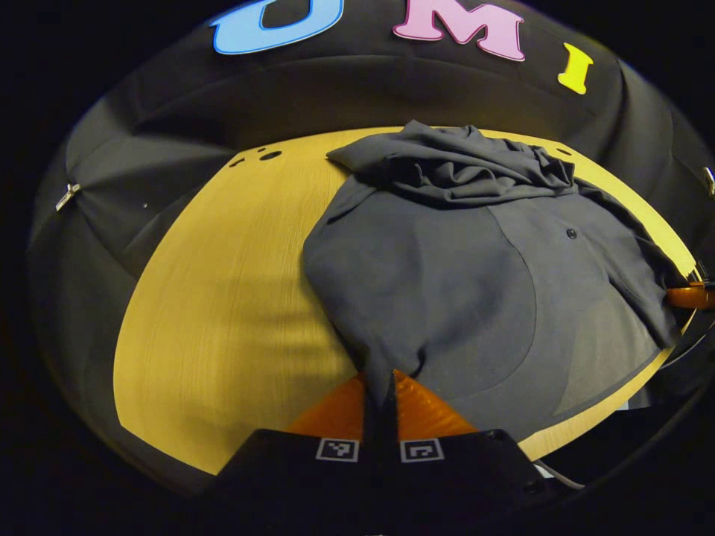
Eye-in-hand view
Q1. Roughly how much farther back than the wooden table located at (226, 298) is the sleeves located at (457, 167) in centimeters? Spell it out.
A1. Four centimetres

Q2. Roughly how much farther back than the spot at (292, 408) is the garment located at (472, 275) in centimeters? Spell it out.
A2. Five centimetres

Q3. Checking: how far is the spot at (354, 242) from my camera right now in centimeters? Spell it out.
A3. Twenty-two centimetres

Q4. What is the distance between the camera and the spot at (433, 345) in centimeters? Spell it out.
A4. Fourteen centimetres

